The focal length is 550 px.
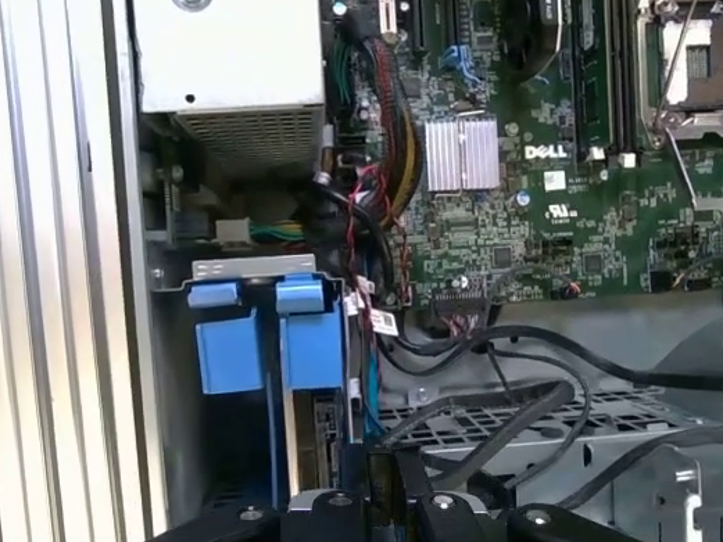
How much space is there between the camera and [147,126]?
19.5 centimetres

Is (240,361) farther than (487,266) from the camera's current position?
No

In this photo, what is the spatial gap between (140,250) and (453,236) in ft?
0.682

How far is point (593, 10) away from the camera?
336 millimetres

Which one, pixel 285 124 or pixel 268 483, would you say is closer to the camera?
pixel 285 124

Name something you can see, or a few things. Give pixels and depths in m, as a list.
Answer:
- perforated cage (612, 412): 0.307 m

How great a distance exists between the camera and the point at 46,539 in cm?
32.9

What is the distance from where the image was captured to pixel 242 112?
19.1 cm

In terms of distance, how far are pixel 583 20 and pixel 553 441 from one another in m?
0.246

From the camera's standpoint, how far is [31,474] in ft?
1.080

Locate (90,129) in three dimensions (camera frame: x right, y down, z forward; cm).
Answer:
(-17.1, -8.9, 34.2)

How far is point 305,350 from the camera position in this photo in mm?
194

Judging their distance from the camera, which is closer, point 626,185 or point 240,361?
point 240,361

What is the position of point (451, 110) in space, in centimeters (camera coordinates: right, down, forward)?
(5.5, -9.8, 34.3)

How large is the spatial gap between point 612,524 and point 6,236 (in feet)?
1.250

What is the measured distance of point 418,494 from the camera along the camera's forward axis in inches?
4.34

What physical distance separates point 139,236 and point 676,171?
12.42 inches

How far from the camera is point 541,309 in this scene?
1.184 feet
